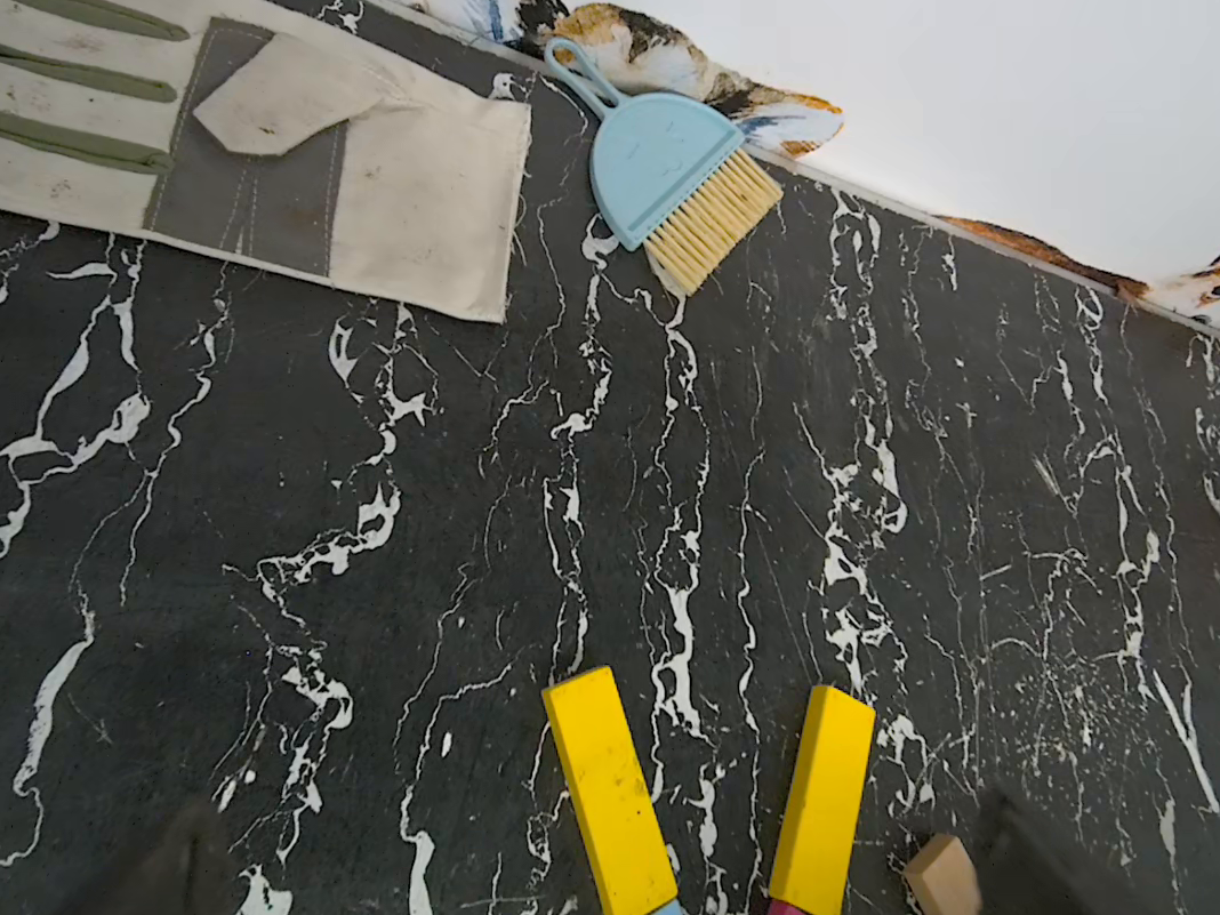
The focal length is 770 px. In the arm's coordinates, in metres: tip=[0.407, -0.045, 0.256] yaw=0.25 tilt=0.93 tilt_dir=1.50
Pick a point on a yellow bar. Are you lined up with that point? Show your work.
Yellow bar: at (608, 796)
Where the gripper would land if lowered straight down: (371, 778)
Gap right in the image ~ 0.093 m
Gap up in the image ~ -0.008 m
Image right, in the arm's axes = (cos(yaw), sin(yaw)) = (cos(0.25), sin(0.25)) = (0.969, 0.247)
Image up, in the arm's axes = (-sin(yaw), cos(yaw)) = (-0.247, 0.969)
Move = gap right * image right + gap up * image up = 0.093 * (0.969, 0.247) + (-0.008) * (-0.247, 0.969) = (0.092, 0.015) m
Goal = tip + move = (0.407, -0.045) + (0.092, 0.015) = (0.499, -0.030) m
Length of the move = sqrt(0.092**2 + 0.015**2) = 0.093 m
Lined up (within 0.02 m)? 0.093 >= 0.02, so no
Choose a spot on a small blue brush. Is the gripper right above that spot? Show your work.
Small blue brush: at (661, 174)
Where the gripper would land if lowered straight down: (371, 778)
Gap right in the image ~ 0.129 m
Gap up in the image ~ 0.297 m
Image right, in the arm's axes = (cos(yaw), sin(yaw)) = (cos(0.25), sin(0.25)) = (0.969, 0.247)
Image up, in the arm's axes = (-sin(yaw), cos(yaw)) = (-0.247, 0.969)
Move = gap right * image right + gap up * image up = 0.129 * (0.969, 0.247) + 0.297 * (-0.247, 0.969) = (0.052, 0.320) m
Goal = tip + move = (0.407, -0.045) + (0.052, 0.320) = (0.459, 0.275) m
Length of the move = sqrt(0.052**2 + 0.320**2) = 0.324 m
Lined up (within 0.02 m)? 0.324 >= 0.02, so no
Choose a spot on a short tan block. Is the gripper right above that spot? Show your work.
Short tan block: at (953, 911)
Where the gripper would land if lowered straight down: (371, 778)
Gap right in the image ~ 0.264 m
Gap up in the image ~ -0.057 m
Image right, in the arm's axes = (cos(yaw), sin(yaw)) = (cos(0.25), sin(0.25)) = (0.969, 0.247)
Image up, in the arm's axes = (-sin(yaw), cos(yaw)) = (-0.247, 0.969)
Move = gap right * image right + gap up * image up = 0.264 * (0.969, 0.247) + (-0.057) * (-0.247, 0.969) = (0.270, 0.010) m
Goal = tip + move = (0.407, -0.045) + (0.270, 0.010) = (0.677, -0.035) m
Length of the move = sqrt(0.270**2 + 0.010**2) = 0.270 m
Lined up (within 0.02 m)? 0.270 >= 0.02, so no
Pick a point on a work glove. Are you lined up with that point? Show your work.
Work glove: at (247, 137)
Where the gripper would land if lowered straight down: (371, 778)
Gap right in the image ~ -0.086 m
Gap up in the image ~ 0.255 m
Image right, in the arm's axes = (cos(yaw), sin(yaw)) = (cos(0.25), sin(0.25)) = (0.969, 0.247)
Image up, in the arm's axes = (-sin(yaw), cos(yaw)) = (-0.247, 0.969)
Move = gap right * image right + gap up * image up = -0.086 * (0.969, 0.247) + 0.255 * (-0.247, 0.969) = (-0.146, 0.226) m
Goal = tip + move = (0.407, -0.045) + (-0.146, 0.226) = (0.261, 0.181) m
Length of the move = sqrt((-0.146)**2 + 0.226**2) = 0.269 m
Lined up (within 0.02 m)? 0.269 >= 0.02, so no
